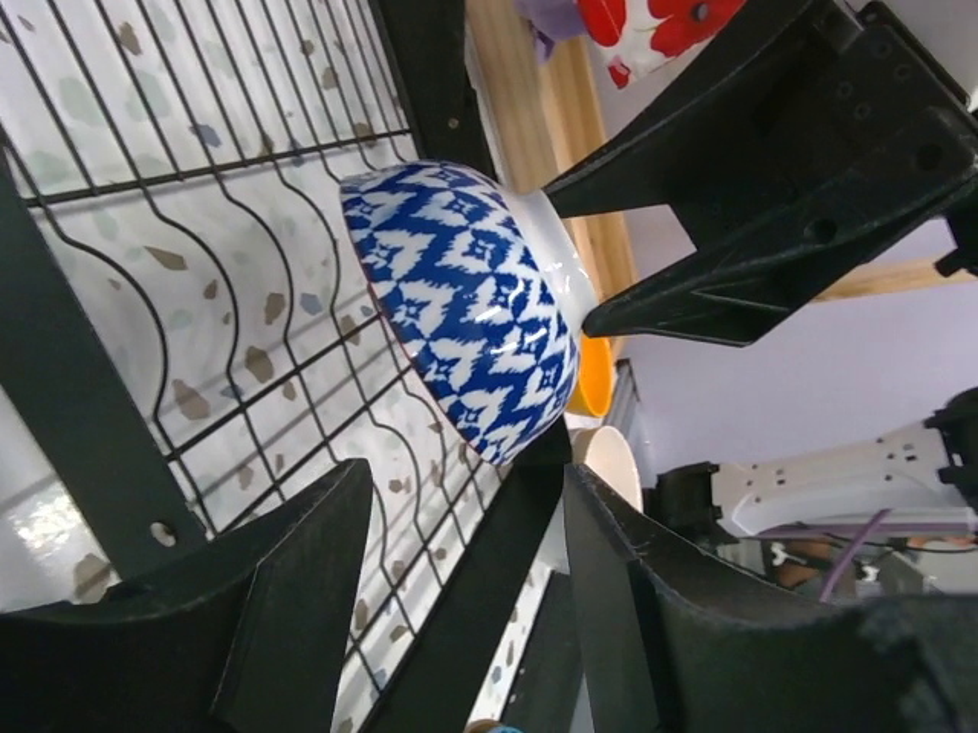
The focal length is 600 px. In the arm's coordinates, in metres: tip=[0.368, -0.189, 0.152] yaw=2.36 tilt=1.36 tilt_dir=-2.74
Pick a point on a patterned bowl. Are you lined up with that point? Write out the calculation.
Patterned bowl: pixel (480, 286)
Going straight down, the gripper lands at: (126, 494)
Offset right in the image ≈ 0.003 m
Offset up in the image ≈ 0.051 m
Image right, in the arm's axes = (cos(yaw), sin(yaw)) = (cos(2.36), sin(2.36)) = (-0.710, 0.704)
Image up, in the arm's axes = (-sin(yaw), cos(yaw)) = (-0.704, -0.710)
Move = offset right * image right + offset up * image up = 0.003 * (-0.710, 0.704) + 0.051 * (-0.704, -0.710) = (-0.038, -0.034) m
Goal = tip + move = (0.368, -0.189) + (-0.038, -0.034) = (0.330, -0.223) m
Length of the move = sqrt((-0.038)^2 + (-0.034)^2) = 0.051 m
Lined up (within 0.02 m)? 0.051 >= 0.02, so no
